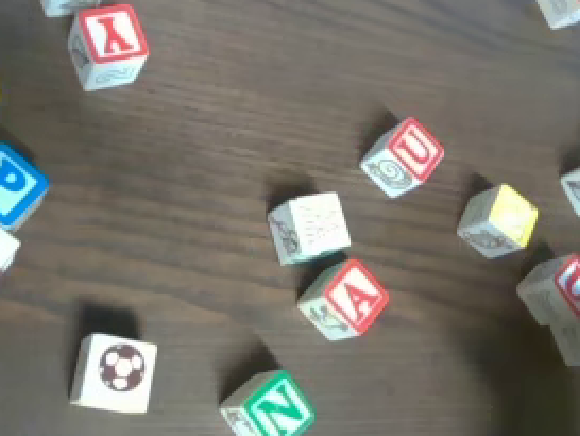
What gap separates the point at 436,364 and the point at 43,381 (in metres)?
0.22

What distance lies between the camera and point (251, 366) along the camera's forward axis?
1.173 ft

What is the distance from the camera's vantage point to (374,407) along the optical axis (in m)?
0.38

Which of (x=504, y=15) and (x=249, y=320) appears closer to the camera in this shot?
(x=249, y=320)

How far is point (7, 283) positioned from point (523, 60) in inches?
15.41

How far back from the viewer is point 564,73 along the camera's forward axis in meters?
0.54

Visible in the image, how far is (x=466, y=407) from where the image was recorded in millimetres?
411

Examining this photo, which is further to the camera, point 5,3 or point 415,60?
point 415,60

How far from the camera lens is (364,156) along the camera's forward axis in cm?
42.8

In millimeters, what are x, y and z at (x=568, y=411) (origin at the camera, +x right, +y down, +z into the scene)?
(172, 121, 444)

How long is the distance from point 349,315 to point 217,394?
0.08 metres

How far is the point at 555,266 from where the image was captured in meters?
0.44

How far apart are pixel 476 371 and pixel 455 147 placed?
14.4 centimetres

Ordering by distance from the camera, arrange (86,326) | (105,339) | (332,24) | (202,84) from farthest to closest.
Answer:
(332,24), (202,84), (86,326), (105,339)

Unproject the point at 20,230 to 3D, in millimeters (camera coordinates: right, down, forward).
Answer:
(-131, 6, 323)

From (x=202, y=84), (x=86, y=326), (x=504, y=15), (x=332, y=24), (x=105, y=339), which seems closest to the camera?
(x=105, y=339)

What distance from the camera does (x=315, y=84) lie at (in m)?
0.43

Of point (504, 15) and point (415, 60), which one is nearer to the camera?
point (415, 60)

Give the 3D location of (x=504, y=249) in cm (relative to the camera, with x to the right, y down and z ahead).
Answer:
(12.9, 2.0, 43.5)

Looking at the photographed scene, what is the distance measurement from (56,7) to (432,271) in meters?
0.26

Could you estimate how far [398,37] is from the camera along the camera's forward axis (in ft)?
1.54

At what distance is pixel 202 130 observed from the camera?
1.262 feet

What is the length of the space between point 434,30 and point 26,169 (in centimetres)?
30.4
